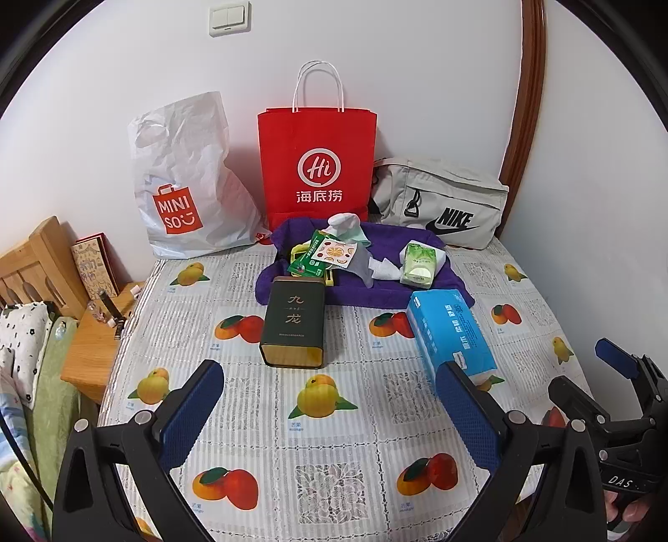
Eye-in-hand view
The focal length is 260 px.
Operator: How much more depth does the purple towel near (388,292) have than the blue tissue pack near (451,334)? Report lengths in millimetres. Roughly is fine. Use a full sentence.
Robot: The camera's distance to the purple towel near (388,292) is greater than its distance to the blue tissue pack near (451,334) by 83 mm.
Operator: How far is the purple towel near (388,292) from the red paper bag near (317,167)? Report lengths in millimetres. Roughly is fine. Use a full sentence.
Robot: A straight line from the purple towel near (388,292) to the red paper bag near (317,167) would be 280 mm long.
Operator: Which is nearest the camera out of the grey Nike bag near (443,200) and the spot at pixel (335,423)? Use a full sentence.
Robot: Comparing the grey Nike bag near (443,200) with the spot at pixel (335,423), the nearer to the camera is the spot at pixel (335,423).
